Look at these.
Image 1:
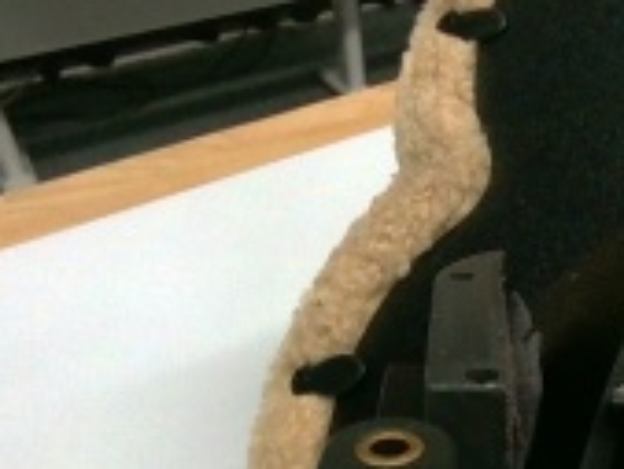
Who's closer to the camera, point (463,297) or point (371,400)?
point (463,297)
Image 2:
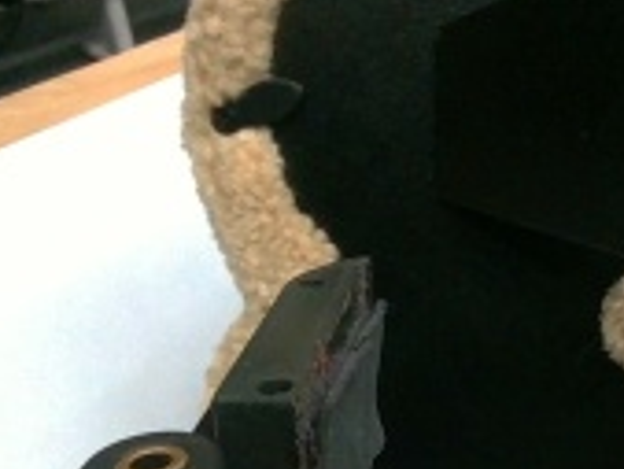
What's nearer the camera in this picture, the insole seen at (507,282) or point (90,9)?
the insole seen at (507,282)
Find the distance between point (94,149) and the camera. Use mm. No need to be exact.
about 431 mm
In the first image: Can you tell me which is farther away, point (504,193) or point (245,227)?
point (245,227)
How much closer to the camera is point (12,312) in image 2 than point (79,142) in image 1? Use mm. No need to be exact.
1529 mm
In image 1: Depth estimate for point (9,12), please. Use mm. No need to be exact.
about 1631 mm
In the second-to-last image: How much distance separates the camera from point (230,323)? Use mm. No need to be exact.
about 332 mm
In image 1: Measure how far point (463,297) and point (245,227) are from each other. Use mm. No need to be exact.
about 296 mm
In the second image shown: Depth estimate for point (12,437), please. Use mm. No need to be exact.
about 280 mm
